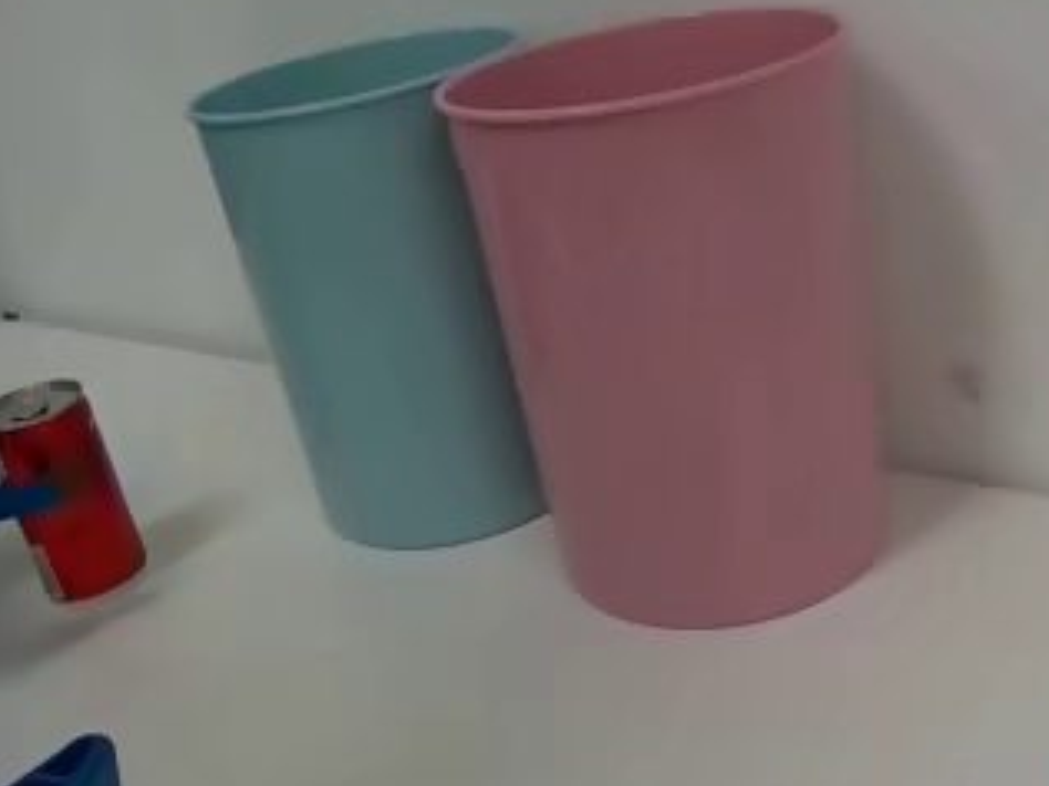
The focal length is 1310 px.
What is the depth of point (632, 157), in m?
0.445
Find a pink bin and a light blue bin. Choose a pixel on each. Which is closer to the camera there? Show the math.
Pink bin: at (675, 266), depth: about 46.4 cm
Light blue bin: at (360, 253), depth: about 56.6 cm
Depths: 46.4 < 56.6
Closer to the camera: pink bin
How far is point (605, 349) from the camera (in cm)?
48.6
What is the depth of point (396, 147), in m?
0.551
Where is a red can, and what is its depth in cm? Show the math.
Pixel: (91, 538)
Opposite edges: (21, 388), (103, 591)
Span in pixels = sqrt((103 - 21)^2 + (591 - 388)^2) = 219 px
True span: about 10.8 cm
Distance = focal length * true span / span in pixels = 1310 * 10.8 / 219 = 64.6 cm
